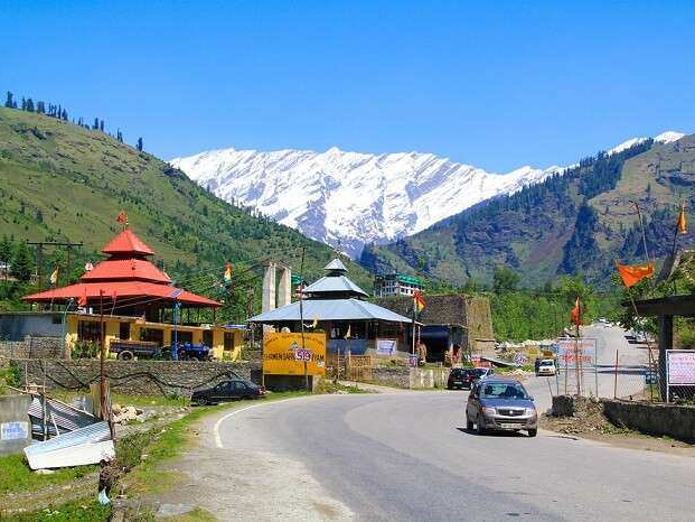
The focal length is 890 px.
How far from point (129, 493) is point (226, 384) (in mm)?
31097

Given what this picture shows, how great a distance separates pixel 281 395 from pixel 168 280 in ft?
81.7

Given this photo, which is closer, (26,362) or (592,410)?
(592,410)

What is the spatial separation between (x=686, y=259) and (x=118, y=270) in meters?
43.6

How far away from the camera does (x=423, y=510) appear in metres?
12.4

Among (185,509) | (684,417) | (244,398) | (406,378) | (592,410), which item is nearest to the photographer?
(185,509)

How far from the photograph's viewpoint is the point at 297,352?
50319mm

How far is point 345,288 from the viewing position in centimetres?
7288

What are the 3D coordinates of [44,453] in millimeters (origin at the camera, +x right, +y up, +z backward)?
(-8568, -5424, -25245)

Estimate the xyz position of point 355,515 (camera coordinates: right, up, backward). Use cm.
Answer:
(11, -346, -1208)

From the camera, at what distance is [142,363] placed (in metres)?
50.0

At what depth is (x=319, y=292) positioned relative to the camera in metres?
73.5

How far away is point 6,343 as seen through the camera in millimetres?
51991

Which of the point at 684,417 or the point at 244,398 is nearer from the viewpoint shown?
the point at 684,417

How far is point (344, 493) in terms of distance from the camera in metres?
14.0

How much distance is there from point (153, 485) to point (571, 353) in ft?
65.9

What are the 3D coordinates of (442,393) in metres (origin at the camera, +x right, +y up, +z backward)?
(5.70, -7.94, -53.22)

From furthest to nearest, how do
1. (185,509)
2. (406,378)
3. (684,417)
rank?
1. (406,378)
2. (684,417)
3. (185,509)

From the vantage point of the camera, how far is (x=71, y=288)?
214 ft

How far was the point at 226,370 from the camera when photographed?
50116 millimetres

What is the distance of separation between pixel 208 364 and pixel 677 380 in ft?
100

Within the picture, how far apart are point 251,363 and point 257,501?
3855 centimetres

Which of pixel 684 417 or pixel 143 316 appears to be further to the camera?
pixel 143 316
